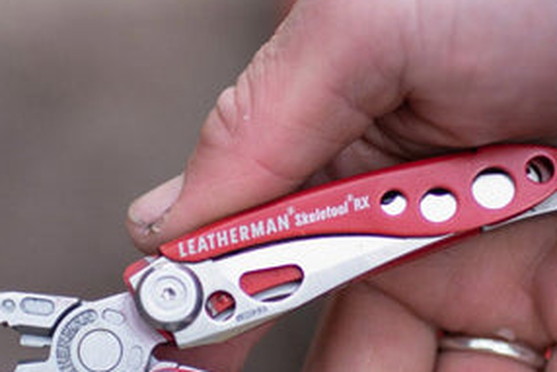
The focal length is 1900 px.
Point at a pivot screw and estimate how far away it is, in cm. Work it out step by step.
Location: (170, 297)
Edges: (166, 263), (172, 330)
Apparent size = sqrt((172 - 166)^2 + (330 - 263)^2) = 67 px
Physical size ≈ 1.1 cm
Depth = focal length * physical size / apparent size = 1900 * 1.1 / 67 = 31.2 cm
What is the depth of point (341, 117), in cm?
31.3
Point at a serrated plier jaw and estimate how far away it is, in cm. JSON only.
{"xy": [45, 324], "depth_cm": 31.0}
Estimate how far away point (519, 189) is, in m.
0.317
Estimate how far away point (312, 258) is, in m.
0.314
